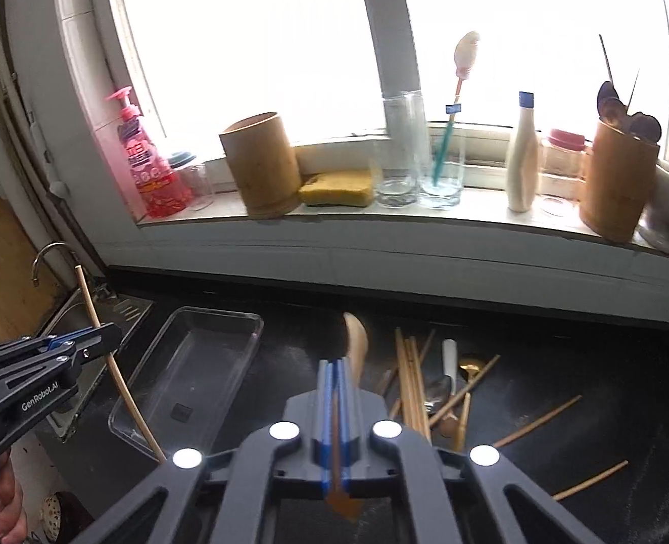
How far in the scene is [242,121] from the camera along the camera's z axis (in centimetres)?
40.5

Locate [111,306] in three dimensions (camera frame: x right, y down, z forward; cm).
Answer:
(-56.8, 7.7, 64.0)

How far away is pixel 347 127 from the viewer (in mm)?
425

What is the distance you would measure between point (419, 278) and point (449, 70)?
300 millimetres

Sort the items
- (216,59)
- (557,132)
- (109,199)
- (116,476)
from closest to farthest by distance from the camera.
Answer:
(557,132), (116,476), (216,59), (109,199)

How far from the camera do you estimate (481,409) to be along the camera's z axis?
1.069 feet

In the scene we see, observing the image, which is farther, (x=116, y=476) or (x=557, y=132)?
(x=116, y=476)

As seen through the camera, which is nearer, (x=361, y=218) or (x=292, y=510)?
(x=292, y=510)

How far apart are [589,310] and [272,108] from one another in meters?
0.58

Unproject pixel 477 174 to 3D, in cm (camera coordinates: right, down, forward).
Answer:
(19.4, -13.7, 37.9)

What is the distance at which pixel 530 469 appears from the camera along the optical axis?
0.25 meters

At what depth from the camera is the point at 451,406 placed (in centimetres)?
32.9

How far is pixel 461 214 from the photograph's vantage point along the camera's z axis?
1.145ft

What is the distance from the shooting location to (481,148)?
37.9cm

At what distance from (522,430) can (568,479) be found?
0.313ft

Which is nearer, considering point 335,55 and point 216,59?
point 335,55

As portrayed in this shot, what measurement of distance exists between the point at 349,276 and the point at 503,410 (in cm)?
29.1

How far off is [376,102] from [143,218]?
517mm

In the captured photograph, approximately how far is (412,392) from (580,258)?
0.28m

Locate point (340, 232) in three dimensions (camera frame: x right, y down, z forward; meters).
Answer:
(0.008, -0.053, 0.419)

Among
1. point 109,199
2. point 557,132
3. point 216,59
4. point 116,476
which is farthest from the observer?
point 109,199

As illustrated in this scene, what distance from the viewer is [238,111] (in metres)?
0.47

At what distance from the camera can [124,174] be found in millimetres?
511
